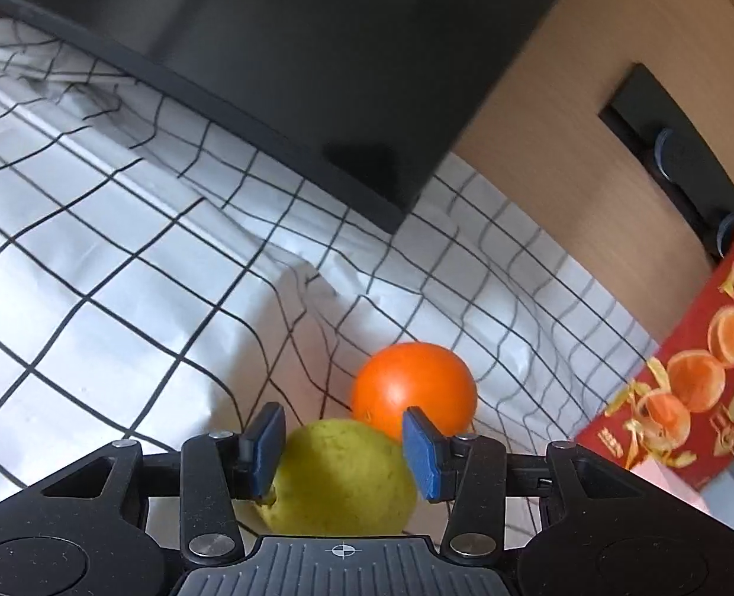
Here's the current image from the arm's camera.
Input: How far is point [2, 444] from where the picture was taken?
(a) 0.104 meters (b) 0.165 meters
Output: (a) 0.104 meters
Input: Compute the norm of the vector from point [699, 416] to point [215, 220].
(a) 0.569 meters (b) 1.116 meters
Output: (a) 0.569 meters
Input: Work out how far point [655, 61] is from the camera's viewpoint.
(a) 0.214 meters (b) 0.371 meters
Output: (b) 0.371 meters
